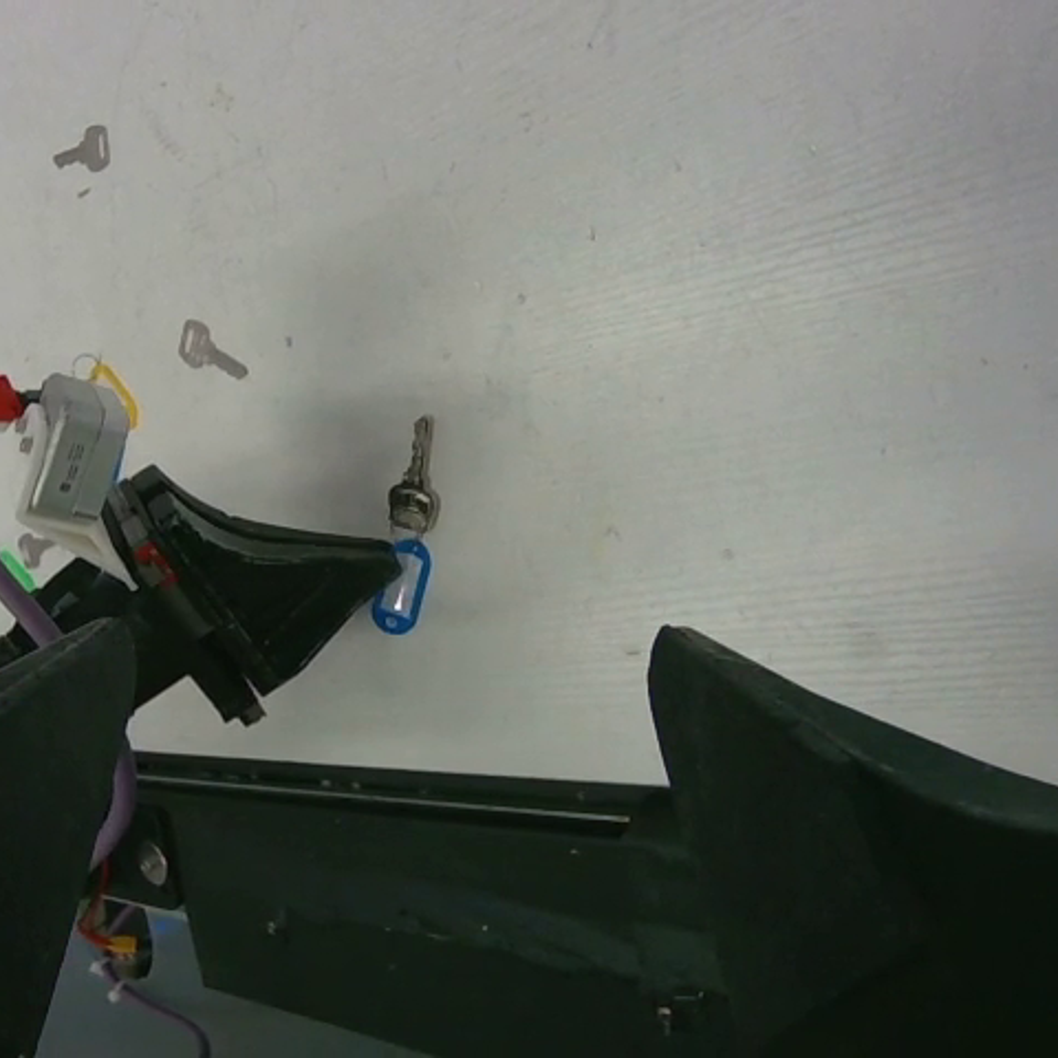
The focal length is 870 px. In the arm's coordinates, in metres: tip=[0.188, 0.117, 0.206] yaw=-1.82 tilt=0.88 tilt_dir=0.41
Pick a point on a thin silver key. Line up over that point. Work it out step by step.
Thin silver key: pixel (415, 505)
Spot straight below the gripper: (742, 482)
Error right in the image ≈ -0.142 m
Error up in the image ≈ -0.025 m
Image right, in the arm's axes = (cos(yaw), sin(yaw)) = (cos(-1.82), sin(-1.82)) = (-0.247, -0.969)
Image up, in the arm's axes = (-sin(yaw), cos(yaw)) = (0.969, -0.247)
Move = error right × image right + error up × image up = -0.142 × (-0.247, -0.969) + (-0.025) × (0.969, -0.247) = (0.011, 0.144) m
New position = tip + move = (0.188, 0.117) + (0.011, 0.144) = (0.199, 0.261) m
Length of the move = √(0.011² + 0.144²) = 0.144 m
Lined up to begin with (within 0.02 m)? 0.144 ≥ 0.02, so no
